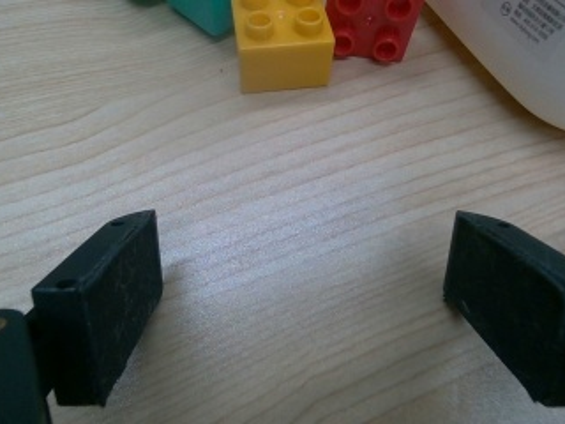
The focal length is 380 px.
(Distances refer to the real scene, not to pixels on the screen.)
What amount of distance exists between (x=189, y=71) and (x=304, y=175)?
62 mm

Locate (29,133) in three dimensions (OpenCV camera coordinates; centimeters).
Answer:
(-8.5, -2.6, 12.5)

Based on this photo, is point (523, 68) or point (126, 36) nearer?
point (523, 68)

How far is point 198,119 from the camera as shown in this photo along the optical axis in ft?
0.428

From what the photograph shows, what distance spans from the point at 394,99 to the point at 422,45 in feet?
0.111

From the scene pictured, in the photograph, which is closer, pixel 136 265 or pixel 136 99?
pixel 136 265

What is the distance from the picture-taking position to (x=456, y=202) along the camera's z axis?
0.118 metres

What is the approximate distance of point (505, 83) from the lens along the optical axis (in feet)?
0.419

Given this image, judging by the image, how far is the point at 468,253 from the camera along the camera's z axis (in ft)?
0.271

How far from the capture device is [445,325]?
3.93 inches

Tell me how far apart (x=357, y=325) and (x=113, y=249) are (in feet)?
0.205

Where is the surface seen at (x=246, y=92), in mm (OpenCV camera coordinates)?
(-13, -42, 136)

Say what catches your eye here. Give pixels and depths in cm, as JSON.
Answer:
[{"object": "yellow brick", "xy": [283, 41], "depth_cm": 12.3}, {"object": "red brick", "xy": [373, 27], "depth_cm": 13.6}]

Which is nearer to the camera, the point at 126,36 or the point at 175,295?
the point at 175,295

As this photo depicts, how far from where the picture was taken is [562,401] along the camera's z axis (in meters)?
0.062

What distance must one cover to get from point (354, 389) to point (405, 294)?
28 mm

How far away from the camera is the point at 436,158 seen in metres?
0.126

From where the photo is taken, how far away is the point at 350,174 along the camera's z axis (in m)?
0.122
